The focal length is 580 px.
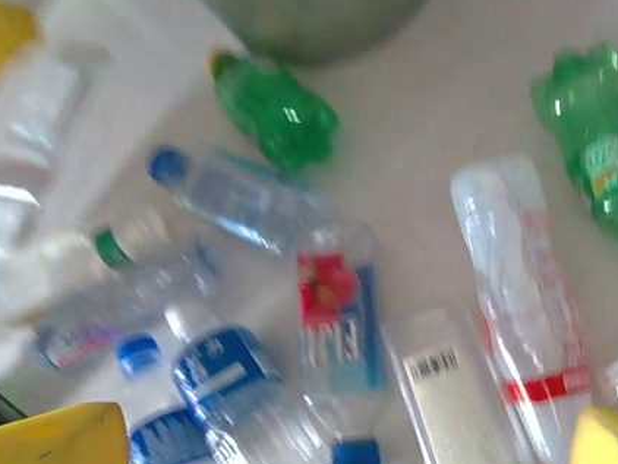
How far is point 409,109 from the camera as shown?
0.448m

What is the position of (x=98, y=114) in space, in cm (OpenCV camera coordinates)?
(-21.1, -11.8, 59.1)

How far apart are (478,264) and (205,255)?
0.205 meters

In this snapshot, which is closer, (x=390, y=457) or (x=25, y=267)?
(x=390, y=457)

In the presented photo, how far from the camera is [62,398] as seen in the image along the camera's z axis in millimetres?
499

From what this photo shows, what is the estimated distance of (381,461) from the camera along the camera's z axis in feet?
1.233

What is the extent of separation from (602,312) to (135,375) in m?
0.332

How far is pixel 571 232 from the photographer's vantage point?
1.214 ft

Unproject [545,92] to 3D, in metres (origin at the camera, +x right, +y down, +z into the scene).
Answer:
(0.154, -0.091, 0.364)

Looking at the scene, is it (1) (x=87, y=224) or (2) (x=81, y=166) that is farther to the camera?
(2) (x=81, y=166)

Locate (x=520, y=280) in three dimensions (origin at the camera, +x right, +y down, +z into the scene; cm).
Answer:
(12.1, 2.8, 32.2)

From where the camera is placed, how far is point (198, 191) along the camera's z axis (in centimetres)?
43.5

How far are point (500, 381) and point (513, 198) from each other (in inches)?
4.16

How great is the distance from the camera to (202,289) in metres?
0.433

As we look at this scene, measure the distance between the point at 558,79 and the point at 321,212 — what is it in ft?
0.603

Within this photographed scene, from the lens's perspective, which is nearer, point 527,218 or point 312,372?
point 527,218

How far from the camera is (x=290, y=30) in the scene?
447 millimetres

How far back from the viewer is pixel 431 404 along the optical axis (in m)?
0.319

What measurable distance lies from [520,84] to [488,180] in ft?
0.393

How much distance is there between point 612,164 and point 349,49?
0.785 feet

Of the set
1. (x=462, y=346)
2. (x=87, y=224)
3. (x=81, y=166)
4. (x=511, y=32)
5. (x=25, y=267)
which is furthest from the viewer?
(x=81, y=166)

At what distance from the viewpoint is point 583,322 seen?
0.351 m

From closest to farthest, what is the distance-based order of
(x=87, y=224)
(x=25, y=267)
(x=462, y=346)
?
(x=462, y=346)
(x=25, y=267)
(x=87, y=224)
